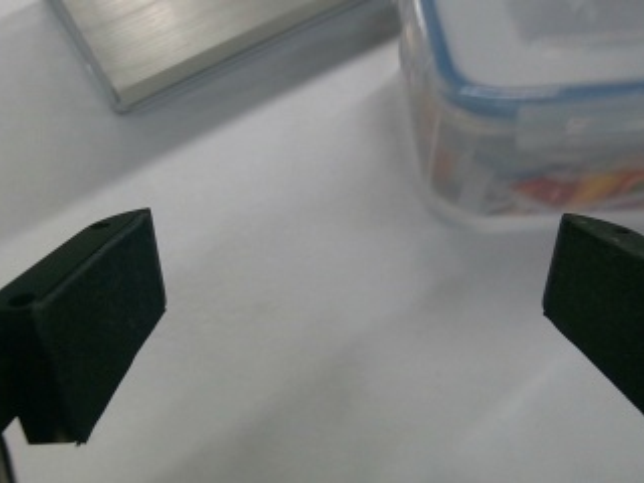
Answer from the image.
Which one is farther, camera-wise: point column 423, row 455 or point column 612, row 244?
point column 423, row 455
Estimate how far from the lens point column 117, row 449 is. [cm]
~14.1 centimeters
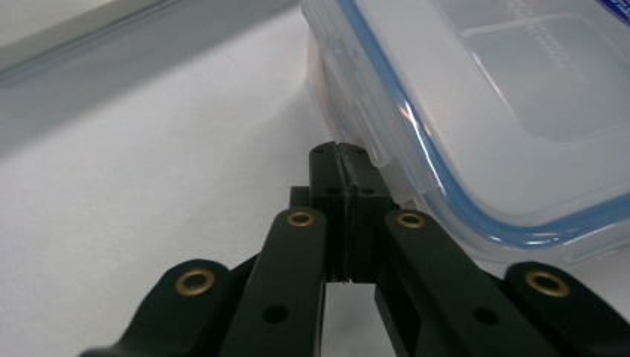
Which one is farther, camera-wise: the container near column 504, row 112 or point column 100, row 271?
the container near column 504, row 112
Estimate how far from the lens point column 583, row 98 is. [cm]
~17.4 centimeters
